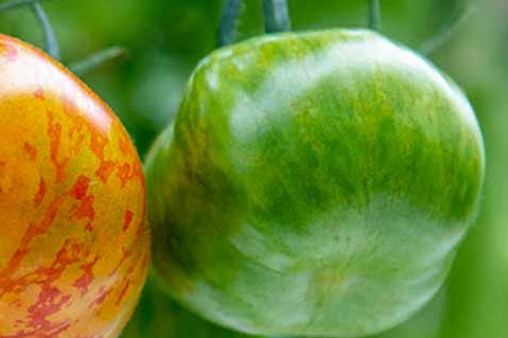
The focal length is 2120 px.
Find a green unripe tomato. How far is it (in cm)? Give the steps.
Position in the image: (314, 184)
Edge pixels: (155, 253), (473, 117)
Size in pixels = √((473 - 155)² + (253 - 117)²) = 346 px
Physical size ≈ 5.5 cm
Depth = focal length · physical size / size in pixels = 2120 · 5.5 / 346 = 33.7 cm
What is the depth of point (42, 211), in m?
0.32
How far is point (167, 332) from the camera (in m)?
0.40
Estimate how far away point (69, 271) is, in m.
0.32
